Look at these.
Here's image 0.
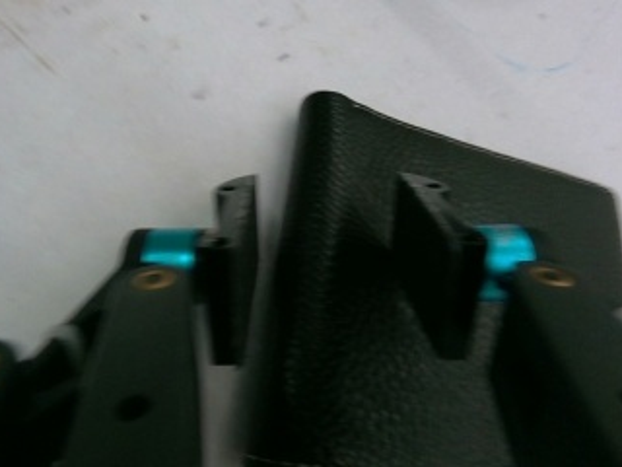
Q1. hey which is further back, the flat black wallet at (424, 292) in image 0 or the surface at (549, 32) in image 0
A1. surface at (549, 32) in image 0

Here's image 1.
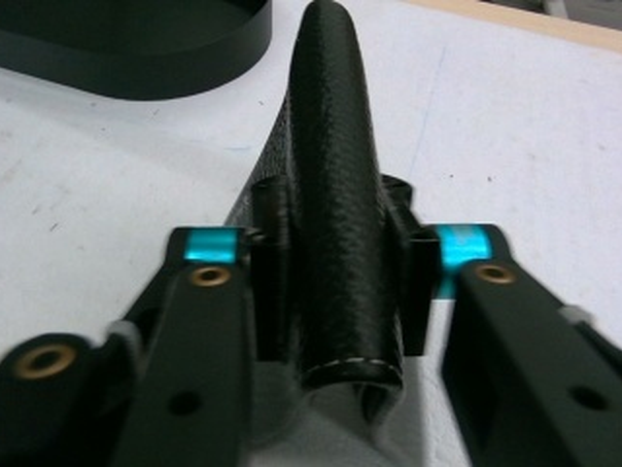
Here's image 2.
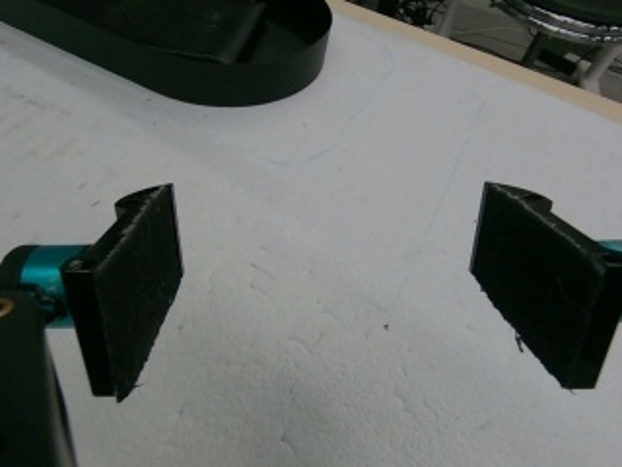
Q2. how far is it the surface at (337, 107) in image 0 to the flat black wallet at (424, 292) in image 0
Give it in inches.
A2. 2.3

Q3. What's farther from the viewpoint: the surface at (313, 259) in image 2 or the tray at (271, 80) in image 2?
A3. tray at (271, 80) in image 2

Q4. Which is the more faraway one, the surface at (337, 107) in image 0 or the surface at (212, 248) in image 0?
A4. surface at (337, 107) in image 0

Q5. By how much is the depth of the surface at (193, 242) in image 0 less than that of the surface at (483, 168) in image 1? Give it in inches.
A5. 6.0

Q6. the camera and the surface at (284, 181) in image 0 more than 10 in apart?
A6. No.

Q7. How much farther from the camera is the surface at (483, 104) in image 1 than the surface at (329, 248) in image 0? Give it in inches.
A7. 6.3

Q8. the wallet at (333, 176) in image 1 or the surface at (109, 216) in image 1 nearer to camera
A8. wallet at (333, 176) in image 1

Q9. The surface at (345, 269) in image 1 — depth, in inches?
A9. 3.6

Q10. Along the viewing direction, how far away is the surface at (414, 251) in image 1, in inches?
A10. 3.6

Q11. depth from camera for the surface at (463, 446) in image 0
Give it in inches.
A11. 4.0

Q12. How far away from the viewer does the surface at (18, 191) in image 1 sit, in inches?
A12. 7.8

